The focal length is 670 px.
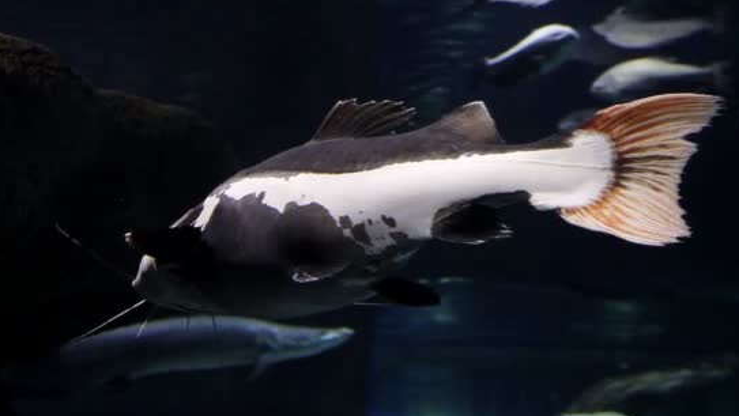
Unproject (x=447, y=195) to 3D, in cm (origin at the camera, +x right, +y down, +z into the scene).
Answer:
(19, -3, 163)

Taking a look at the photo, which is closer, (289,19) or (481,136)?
(481,136)

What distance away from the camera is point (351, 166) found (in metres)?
1.79

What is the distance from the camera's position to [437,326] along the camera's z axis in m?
27.8

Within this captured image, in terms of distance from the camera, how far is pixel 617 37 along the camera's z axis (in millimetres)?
7899

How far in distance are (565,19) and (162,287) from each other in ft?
28.4

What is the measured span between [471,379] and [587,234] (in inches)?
1286

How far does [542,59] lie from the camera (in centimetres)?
721

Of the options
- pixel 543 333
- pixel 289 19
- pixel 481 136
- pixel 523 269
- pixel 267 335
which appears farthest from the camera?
pixel 543 333

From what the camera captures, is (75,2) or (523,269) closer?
(75,2)

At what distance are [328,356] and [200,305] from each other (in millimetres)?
10036

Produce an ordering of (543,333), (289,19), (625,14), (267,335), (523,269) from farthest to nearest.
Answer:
(543,333) → (523,269) → (289,19) → (625,14) → (267,335)

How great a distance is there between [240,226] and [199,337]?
14.5 ft

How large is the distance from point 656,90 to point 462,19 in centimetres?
301

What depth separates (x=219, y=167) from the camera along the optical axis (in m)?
6.82

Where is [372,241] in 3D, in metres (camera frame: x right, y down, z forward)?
(0.01, 0.08, 1.67)

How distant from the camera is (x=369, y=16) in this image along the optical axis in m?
9.80

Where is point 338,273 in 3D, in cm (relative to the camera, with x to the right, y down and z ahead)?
(-8, 17, 171)

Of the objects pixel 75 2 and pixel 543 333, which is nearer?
pixel 75 2

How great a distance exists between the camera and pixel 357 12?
384 inches

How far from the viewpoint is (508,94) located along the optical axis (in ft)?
34.0

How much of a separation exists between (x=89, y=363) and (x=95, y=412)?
17.6ft

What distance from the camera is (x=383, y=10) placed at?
31.7 feet
